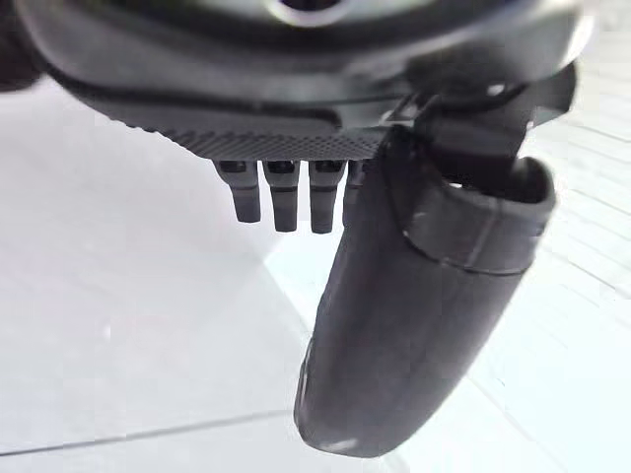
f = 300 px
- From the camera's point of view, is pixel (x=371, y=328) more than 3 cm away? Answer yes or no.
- yes
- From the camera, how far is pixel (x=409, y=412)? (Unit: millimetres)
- 81 mm
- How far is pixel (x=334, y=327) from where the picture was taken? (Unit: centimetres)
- 7.0 cm
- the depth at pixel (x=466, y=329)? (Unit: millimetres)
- 59 mm
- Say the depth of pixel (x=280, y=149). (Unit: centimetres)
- 8.1 cm
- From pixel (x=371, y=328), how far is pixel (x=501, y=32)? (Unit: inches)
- 2.1 in
